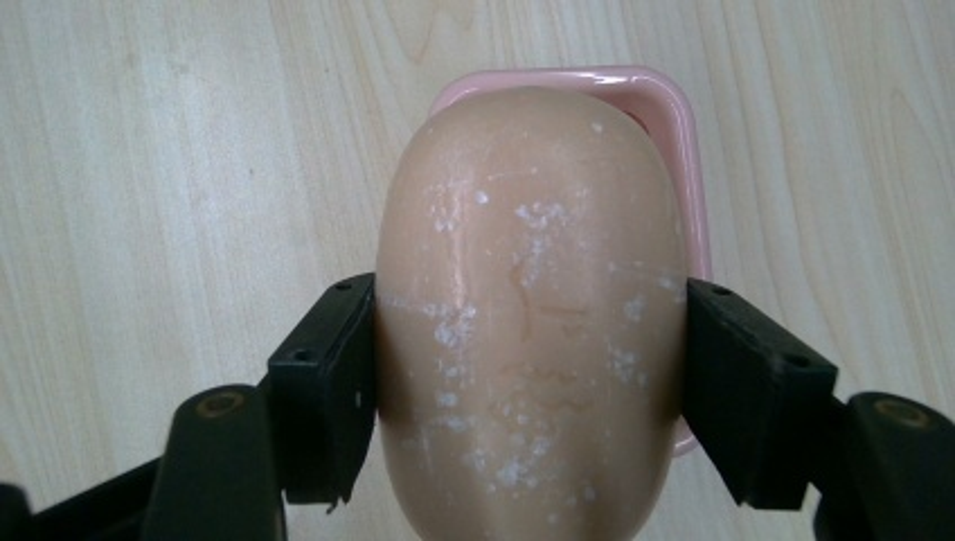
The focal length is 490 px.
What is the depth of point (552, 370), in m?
0.07
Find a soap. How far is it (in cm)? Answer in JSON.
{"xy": [530, 305], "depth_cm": 7.0}
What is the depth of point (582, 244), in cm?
7.1
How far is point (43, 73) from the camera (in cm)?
17.0
